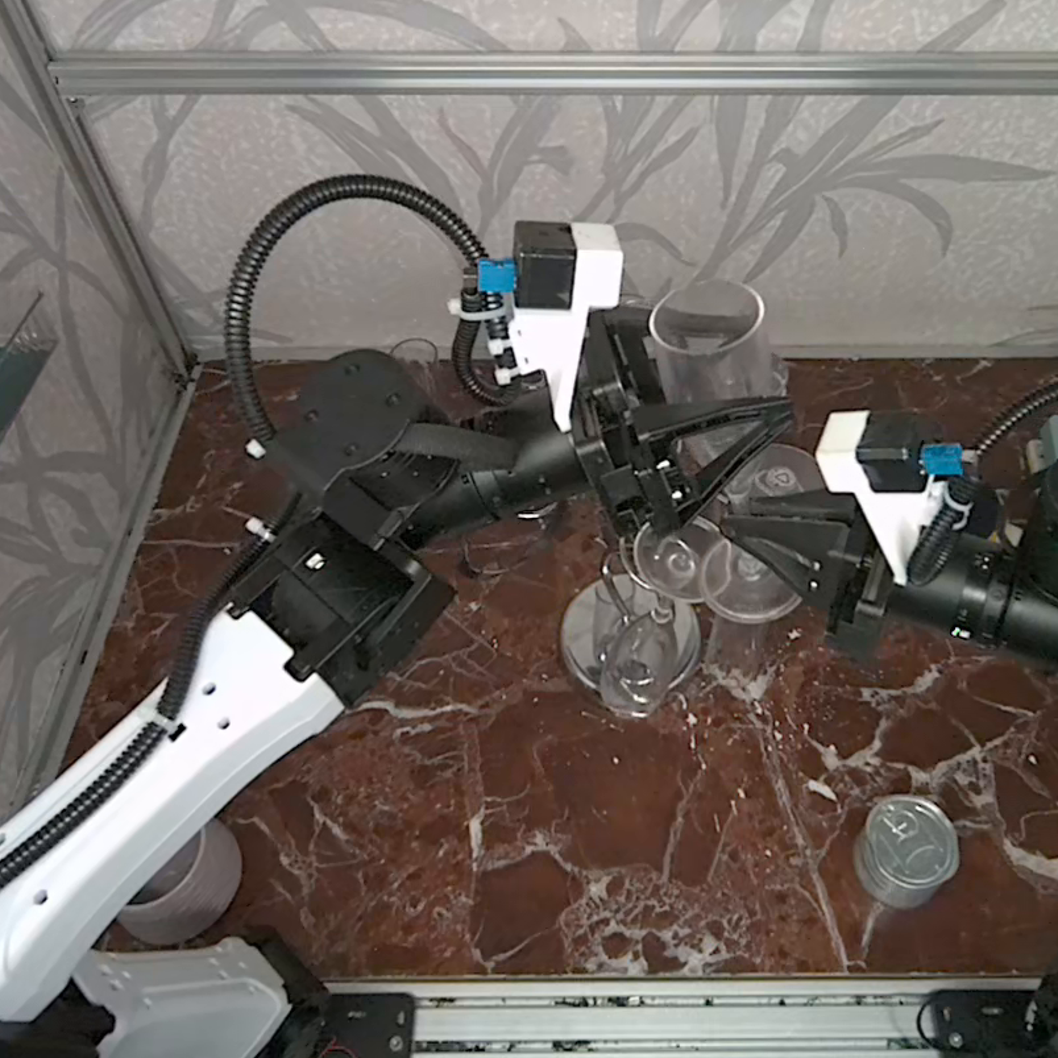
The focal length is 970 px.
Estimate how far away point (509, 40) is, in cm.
96.1
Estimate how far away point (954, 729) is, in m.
0.926
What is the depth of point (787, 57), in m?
0.972
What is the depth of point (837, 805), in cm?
87.9
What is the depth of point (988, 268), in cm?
119.3
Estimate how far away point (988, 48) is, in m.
0.977
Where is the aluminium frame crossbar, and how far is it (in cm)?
(70, 74), 95.9 cm
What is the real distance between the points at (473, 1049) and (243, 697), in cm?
49.4
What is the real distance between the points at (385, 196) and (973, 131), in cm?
83.9
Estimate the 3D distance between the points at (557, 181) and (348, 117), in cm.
23.4
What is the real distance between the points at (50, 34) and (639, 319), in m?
0.776
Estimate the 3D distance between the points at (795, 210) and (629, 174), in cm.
19.9
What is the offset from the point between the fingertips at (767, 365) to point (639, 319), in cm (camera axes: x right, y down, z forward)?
-6.3, -2.5, 1.8
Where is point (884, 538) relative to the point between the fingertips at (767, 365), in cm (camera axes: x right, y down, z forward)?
6.0, 8.6, 0.5
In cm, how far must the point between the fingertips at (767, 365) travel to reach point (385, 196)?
19.9
